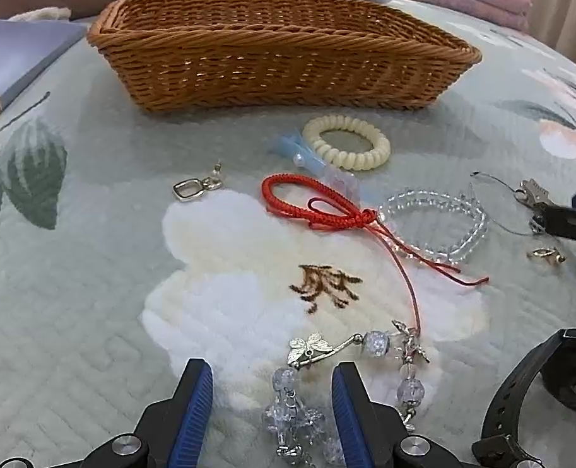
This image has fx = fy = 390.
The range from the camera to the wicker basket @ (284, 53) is 224 millimeters.
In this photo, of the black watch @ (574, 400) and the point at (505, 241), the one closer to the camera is the black watch @ (574, 400).
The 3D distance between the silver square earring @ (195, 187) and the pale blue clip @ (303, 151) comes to 62 millimeters.
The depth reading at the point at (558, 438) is 111 millimeters.
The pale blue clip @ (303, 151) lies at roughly 213 millimeters from the camera.
